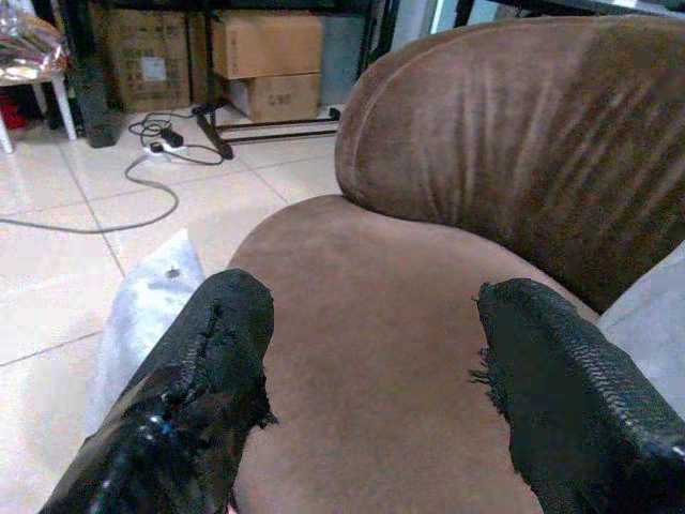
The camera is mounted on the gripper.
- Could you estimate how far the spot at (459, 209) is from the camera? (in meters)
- Looks like 0.732m.
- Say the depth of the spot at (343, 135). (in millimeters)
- The depth is 716mm.
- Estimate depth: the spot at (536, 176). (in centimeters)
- Somewhere near 66.0cm.
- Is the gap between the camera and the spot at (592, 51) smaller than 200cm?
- yes
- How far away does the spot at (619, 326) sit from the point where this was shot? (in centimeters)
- 41.0cm or so.
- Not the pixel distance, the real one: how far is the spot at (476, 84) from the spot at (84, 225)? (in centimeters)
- Just about 111.0cm.
